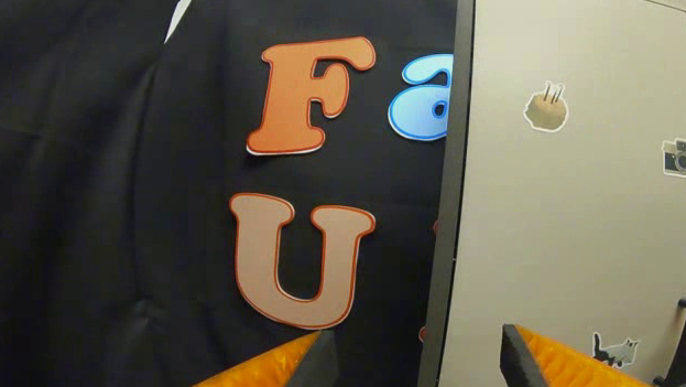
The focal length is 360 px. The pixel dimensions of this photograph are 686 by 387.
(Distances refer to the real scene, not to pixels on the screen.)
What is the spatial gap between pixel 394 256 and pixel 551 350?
0.569 metres

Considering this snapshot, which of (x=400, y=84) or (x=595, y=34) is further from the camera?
(x=400, y=84)

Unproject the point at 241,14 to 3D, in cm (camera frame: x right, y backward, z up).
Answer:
(-31.3, -85.0, 55.4)

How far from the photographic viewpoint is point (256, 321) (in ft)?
2.525

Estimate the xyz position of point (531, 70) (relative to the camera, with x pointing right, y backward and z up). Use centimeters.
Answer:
(15.9, -25.5, 12.2)

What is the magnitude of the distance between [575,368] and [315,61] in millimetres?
808

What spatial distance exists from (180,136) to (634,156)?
87.4cm

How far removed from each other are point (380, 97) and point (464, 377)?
24.47 inches

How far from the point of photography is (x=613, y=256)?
0.219 metres

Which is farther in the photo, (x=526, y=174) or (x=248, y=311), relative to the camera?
(x=248, y=311)

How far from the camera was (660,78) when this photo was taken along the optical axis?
211 millimetres

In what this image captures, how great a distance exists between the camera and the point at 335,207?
707mm

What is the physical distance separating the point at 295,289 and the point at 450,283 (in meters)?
0.532

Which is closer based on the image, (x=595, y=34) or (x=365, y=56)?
(x=595, y=34)

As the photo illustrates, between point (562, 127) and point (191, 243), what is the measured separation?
0.797m

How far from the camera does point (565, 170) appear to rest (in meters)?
0.239

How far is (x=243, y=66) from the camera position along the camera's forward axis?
2.661 feet

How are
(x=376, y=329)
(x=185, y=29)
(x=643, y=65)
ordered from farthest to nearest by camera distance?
(x=185, y=29), (x=376, y=329), (x=643, y=65)

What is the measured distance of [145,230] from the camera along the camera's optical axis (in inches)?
29.41

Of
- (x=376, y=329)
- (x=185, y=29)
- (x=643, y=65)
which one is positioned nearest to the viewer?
(x=643, y=65)

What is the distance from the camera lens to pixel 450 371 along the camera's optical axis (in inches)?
9.86

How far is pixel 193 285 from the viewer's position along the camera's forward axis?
0.783 metres

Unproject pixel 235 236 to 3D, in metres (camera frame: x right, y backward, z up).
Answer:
(-0.249, -0.775, -0.111)
